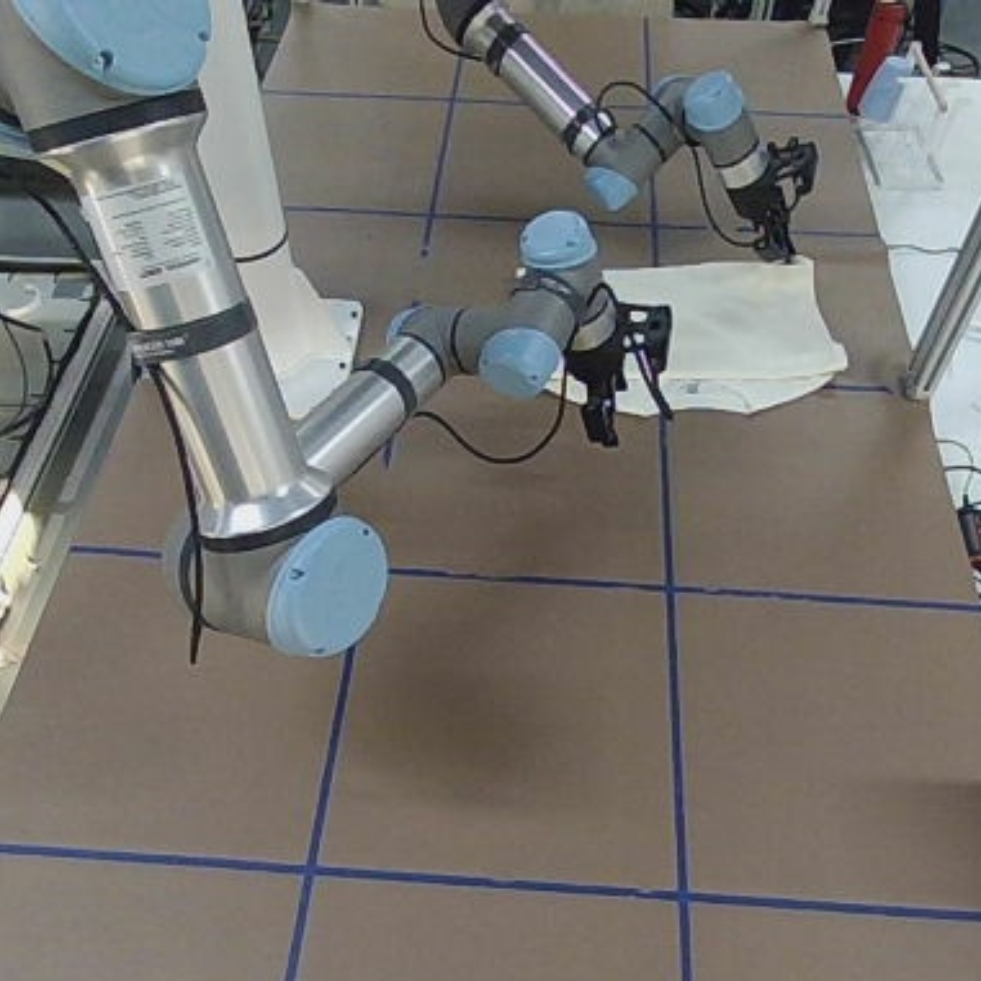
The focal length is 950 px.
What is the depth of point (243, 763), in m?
1.092
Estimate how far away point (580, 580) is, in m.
1.243
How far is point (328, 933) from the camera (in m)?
0.985
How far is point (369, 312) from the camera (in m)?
1.545
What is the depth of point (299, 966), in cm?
96.7
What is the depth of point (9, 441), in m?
2.387
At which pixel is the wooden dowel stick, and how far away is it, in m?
(915, 47), 1.943 m
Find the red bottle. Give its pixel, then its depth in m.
(879, 45), 1.987 m
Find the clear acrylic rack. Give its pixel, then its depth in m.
(905, 150), 1.981 m
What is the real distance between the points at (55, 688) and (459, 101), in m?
1.466
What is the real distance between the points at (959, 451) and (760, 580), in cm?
51.5
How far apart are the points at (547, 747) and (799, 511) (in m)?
0.513
